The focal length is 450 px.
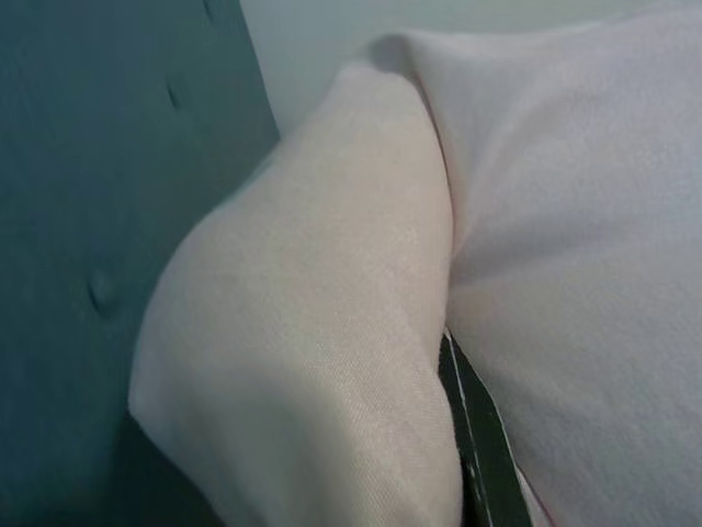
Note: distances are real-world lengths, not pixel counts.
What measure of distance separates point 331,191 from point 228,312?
31 mm

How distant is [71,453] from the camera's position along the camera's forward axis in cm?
20.0

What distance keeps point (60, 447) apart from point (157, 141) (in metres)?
0.223

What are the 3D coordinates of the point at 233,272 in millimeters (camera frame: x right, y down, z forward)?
(-17, 1, 66)

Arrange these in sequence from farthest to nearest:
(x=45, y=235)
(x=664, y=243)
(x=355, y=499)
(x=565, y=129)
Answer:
(x=45, y=235) → (x=565, y=129) → (x=664, y=243) → (x=355, y=499)

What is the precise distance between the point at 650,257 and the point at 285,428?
0.230 ft

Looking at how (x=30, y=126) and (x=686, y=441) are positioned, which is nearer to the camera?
(x=686, y=441)

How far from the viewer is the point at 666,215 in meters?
0.085

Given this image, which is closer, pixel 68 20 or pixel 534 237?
pixel 534 237

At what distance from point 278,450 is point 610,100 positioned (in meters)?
0.106

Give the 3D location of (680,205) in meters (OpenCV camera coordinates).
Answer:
(0.063, -0.011, 0.085)

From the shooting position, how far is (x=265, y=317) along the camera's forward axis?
6.3cm

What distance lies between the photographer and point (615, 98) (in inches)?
4.14

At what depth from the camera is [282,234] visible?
7.2cm

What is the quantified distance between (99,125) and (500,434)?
0.282 m

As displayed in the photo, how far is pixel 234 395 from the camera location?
6.1 cm

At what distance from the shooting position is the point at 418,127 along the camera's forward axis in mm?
112

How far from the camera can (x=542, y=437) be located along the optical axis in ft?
0.236

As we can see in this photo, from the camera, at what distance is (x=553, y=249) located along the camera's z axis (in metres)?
0.089

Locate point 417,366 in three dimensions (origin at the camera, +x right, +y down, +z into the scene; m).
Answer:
(0.010, 0.015, 0.065)

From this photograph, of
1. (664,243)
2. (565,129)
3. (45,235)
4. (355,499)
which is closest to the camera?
(355,499)

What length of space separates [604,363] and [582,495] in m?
0.020

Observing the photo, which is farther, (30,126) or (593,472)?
(30,126)
